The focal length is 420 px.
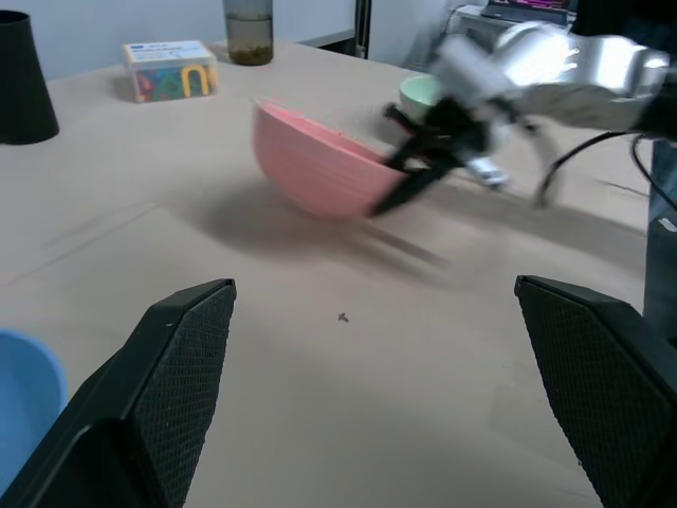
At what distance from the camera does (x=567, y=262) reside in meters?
0.343

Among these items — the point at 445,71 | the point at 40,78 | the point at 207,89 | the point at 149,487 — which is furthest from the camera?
the point at 207,89

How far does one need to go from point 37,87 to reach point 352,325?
1.448ft

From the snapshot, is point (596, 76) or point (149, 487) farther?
point (596, 76)

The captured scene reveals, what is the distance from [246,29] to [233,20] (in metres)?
0.025

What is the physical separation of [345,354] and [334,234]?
125 mm

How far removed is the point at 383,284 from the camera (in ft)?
1.029

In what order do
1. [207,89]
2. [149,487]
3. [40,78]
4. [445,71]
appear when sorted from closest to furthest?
[149,487]
[445,71]
[40,78]
[207,89]

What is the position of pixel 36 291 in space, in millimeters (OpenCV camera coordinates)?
(-217, 25, 296)

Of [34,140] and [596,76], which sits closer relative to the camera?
[596,76]

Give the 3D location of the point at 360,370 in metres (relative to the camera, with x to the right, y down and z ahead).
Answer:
(0.013, 0.069, 0.254)

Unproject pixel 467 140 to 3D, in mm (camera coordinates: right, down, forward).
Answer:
(96, -88, 311)

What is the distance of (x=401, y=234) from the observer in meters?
0.362

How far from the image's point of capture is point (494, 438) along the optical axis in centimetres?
22.1

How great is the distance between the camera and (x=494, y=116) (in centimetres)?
31.0

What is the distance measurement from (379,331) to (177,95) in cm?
50.4

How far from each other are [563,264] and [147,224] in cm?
35.4

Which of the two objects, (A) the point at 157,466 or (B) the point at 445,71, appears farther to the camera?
(B) the point at 445,71

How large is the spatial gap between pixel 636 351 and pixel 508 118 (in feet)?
0.953

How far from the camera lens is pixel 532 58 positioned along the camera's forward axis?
1.027 ft

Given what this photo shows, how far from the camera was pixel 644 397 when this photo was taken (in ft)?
0.201

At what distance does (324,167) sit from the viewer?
0.995ft

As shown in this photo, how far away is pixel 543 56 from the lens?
1.033 feet
